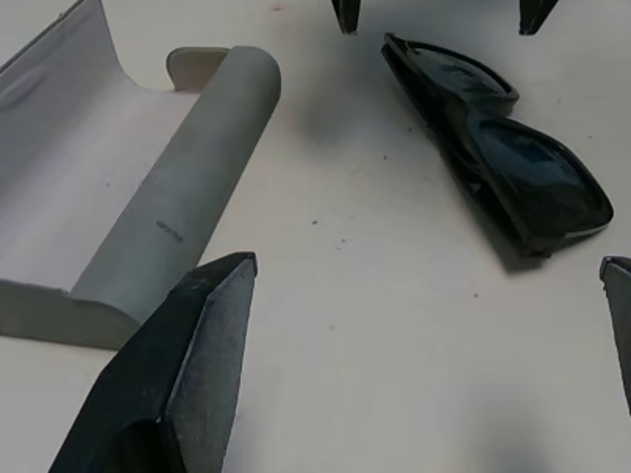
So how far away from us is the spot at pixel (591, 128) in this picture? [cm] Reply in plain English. It's about 24.3 centimetres away.
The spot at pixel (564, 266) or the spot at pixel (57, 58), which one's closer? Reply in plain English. That's the spot at pixel (564, 266).
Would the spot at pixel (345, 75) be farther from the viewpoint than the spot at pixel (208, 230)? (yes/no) Yes
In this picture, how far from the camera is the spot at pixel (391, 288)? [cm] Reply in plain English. Its depth is about 19.8 centimetres.
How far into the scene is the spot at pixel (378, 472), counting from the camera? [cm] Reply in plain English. The spot at pixel (378, 472) sits about 15.6 centimetres away.
